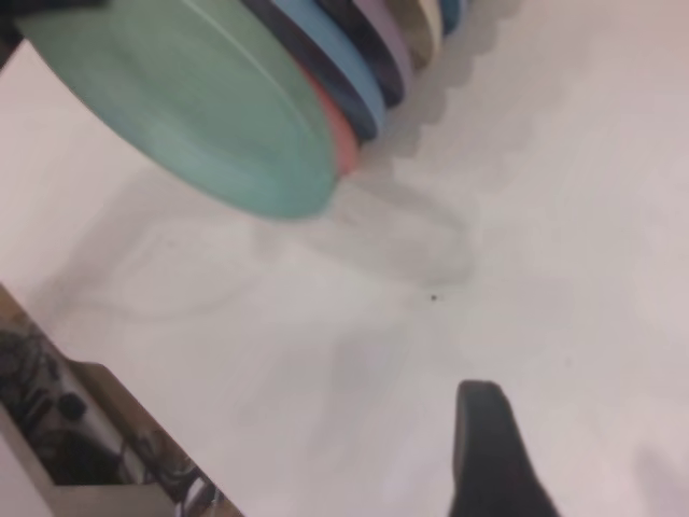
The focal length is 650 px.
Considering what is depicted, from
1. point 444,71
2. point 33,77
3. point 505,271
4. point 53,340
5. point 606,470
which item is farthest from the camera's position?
point 33,77

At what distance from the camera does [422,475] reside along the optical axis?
504 millimetres

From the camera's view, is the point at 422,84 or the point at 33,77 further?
the point at 33,77

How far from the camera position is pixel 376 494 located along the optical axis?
515mm

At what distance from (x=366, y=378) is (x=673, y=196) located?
272 mm

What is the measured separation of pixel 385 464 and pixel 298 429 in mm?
84

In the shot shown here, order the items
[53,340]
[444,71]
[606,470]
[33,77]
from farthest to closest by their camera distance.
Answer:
[33,77] > [53,340] > [444,71] > [606,470]

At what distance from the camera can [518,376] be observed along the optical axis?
49.4 centimetres

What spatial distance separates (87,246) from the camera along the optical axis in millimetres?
730

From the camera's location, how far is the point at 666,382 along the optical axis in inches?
17.78

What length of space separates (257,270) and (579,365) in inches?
11.75

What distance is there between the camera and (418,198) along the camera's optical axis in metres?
0.572

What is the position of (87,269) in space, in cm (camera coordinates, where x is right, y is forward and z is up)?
(-27.4, 71.9, -0.6)

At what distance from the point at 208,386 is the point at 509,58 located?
399 mm

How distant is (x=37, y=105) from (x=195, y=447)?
516 millimetres

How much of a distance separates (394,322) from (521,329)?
0.340ft

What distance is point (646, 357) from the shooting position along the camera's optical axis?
46.1 cm

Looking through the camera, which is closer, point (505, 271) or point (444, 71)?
point (505, 271)

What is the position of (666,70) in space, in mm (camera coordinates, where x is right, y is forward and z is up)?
(254, 512, 150)

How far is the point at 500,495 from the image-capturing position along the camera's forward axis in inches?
3.39

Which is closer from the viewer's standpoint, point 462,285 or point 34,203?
point 462,285

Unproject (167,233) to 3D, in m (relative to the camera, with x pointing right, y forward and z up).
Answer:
(-0.179, 0.686, 0.032)

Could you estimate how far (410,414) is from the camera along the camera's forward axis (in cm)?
52.1
